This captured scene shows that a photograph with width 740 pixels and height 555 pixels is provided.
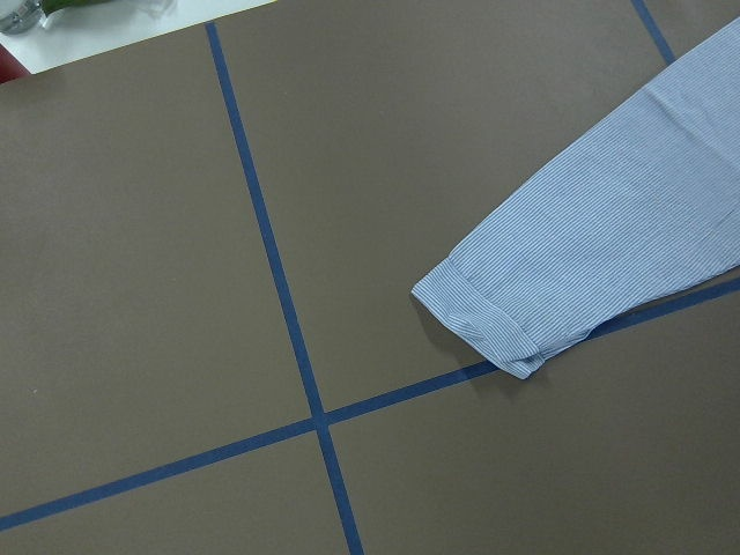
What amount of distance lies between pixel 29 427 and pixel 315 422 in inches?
9.18

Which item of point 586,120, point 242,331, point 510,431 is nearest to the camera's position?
point 510,431

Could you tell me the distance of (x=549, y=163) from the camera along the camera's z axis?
47.4 centimetres

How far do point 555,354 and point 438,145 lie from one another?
0.208 meters

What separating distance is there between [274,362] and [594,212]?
0.981ft

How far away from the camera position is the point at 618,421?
0.418 metres

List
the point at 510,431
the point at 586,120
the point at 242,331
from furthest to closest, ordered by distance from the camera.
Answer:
the point at 586,120, the point at 242,331, the point at 510,431

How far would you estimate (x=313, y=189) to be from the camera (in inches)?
18.84

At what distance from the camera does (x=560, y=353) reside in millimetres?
434

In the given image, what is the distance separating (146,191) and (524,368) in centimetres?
36.0

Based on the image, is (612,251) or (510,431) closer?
(510,431)

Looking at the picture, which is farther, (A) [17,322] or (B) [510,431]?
(A) [17,322]

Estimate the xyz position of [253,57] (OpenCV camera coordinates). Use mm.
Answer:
(-112, -214, 516)

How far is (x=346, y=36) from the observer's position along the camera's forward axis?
0.517 metres

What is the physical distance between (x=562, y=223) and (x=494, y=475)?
21.4 cm

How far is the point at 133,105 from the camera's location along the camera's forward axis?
1.667 feet

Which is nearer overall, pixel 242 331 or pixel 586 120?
pixel 242 331

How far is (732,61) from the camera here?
0.491 metres

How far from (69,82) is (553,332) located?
19.75 inches

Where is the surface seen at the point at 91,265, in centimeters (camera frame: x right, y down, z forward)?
(-24.3, -1.3, 46.9)

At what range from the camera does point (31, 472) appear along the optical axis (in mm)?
426

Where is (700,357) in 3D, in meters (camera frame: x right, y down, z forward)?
(0.262, 0.061, 0.427)

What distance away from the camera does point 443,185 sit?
0.474 meters
